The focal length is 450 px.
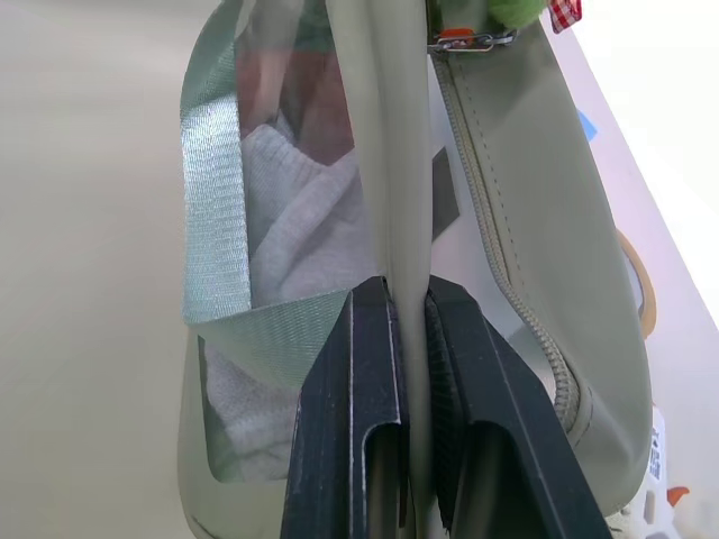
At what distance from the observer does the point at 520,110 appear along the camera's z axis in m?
0.122

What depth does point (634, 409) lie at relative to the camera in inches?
3.87

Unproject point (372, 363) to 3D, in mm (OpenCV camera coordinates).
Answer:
(3, 14, 64)

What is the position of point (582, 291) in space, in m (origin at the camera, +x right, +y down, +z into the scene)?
(0.055, 0.005, 0.107)

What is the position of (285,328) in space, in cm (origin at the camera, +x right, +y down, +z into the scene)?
(-1.7, 1.4, 10.8)

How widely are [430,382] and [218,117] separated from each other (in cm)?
11.9

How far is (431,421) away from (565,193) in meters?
0.075

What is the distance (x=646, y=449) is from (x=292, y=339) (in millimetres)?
83

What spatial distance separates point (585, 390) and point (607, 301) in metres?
0.025

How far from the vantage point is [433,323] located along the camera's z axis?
0.072 metres

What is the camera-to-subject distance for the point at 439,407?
0.066 meters

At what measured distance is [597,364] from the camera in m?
0.100

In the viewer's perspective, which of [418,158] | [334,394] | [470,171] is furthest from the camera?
[470,171]

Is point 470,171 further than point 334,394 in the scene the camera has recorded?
Yes

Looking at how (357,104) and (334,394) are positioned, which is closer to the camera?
(334,394)

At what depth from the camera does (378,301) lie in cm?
7.7

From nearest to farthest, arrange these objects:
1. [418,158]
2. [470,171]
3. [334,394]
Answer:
1. [334,394]
2. [418,158]
3. [470,171]

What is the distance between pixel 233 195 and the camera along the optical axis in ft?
0.458

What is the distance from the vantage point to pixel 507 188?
115mm

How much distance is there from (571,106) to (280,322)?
3.86 inches

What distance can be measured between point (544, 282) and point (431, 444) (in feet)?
0.183

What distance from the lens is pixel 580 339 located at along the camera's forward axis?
0.102m
